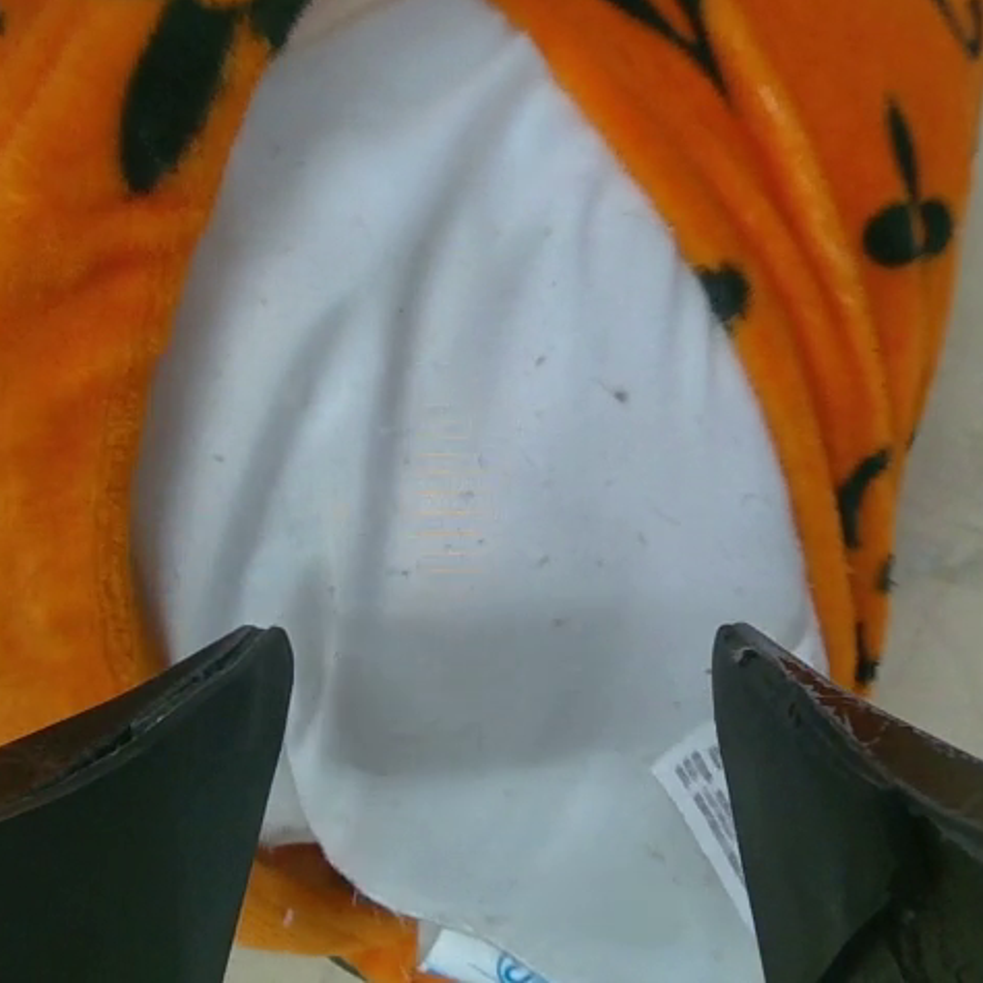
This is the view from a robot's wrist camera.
end effector lateral offset to the pillow at [481, 402] (meters; count right as positive): -0.004
fingertips to the pillow at [481, 402] along approach axis (meters): 0.044
